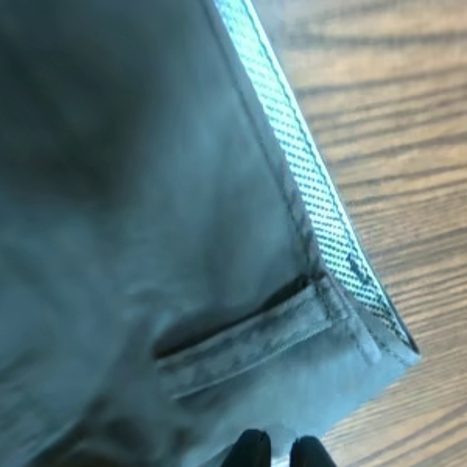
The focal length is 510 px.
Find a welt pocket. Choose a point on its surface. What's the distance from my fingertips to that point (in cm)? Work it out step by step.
Where the fingertips would meet: at (278, 455), depth: about 9.5 cm
Welt pocket: at (242, 346), depth: about 13.9 cm
Forward = object depth - fingertip depth = 13.9 - 9.5 = 4.4 cm
Right of the fingertips: about -1.0 cm
Down from the fingertips: about -1.5 cm
Distance = sqrt(forward^2 + right^2 + down^2) = sqrt(4.4^2 + (-1.0)^2 + (-1.5)^2) = 4.8 cm
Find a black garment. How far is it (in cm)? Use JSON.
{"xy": [69, 308], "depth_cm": 12.9}
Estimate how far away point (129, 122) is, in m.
0.118
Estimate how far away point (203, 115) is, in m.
0.123
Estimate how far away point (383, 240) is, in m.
0.172
